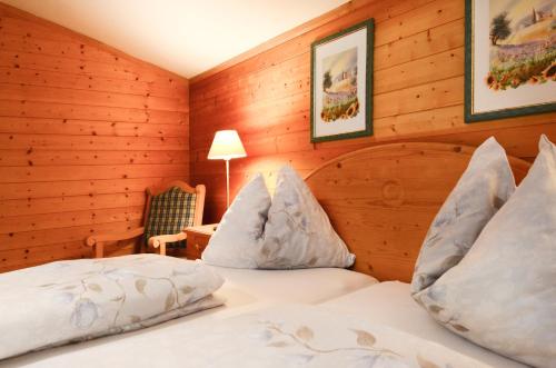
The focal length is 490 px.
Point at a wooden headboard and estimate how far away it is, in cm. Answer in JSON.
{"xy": [390, 200], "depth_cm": 234.6}
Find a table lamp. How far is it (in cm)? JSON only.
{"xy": [227, 152], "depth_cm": 328.8}
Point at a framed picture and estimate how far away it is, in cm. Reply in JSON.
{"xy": [343, 83], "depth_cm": 270.9}
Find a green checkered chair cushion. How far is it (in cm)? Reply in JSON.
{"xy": [170, 215], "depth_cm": 378.4}
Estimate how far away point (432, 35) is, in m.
2.298
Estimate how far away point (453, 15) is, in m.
2.215
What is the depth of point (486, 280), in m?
1.500
